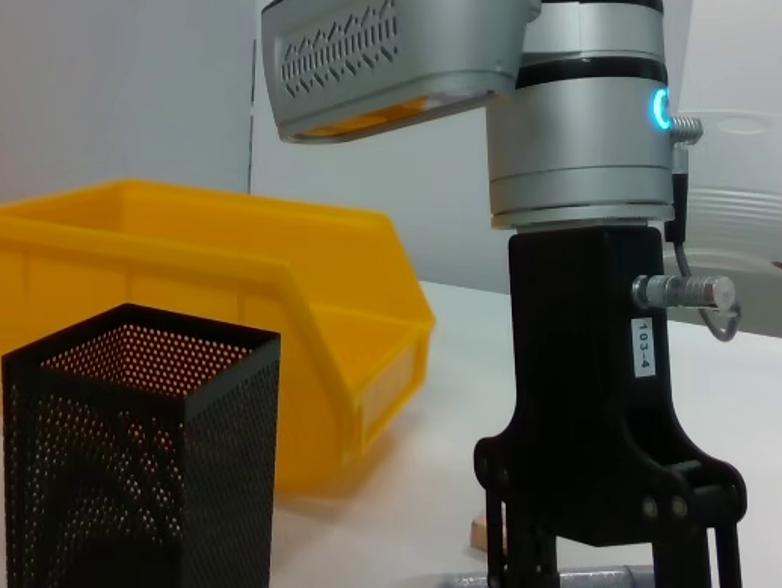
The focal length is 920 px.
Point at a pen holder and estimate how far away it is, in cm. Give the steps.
Pixel: (136, 467)
Edges: (3, 446), (275, 446)
Size in the image = 275 - 3 = 272 px
True size ≈ 9.6 cm
Depth = focal length * true size / size in the image = 920 * 9.6 / 272 = 32.5 cm
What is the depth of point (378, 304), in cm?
53.4
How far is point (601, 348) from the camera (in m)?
0.24
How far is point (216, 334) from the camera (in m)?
0.36
